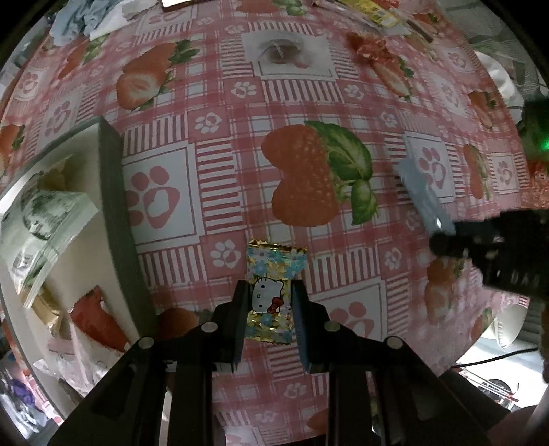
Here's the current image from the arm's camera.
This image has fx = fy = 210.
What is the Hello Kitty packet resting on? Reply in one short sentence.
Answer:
The Hello Kitty packet is on the patterned tablecloth.
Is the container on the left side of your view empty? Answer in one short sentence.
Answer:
No, it has several items in it.
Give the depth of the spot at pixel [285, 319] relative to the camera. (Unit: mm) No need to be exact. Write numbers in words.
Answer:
one hundred twenty-four millimetres
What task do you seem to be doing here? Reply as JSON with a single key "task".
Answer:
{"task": "picking up small packets from the table, probably to put them in the container"}
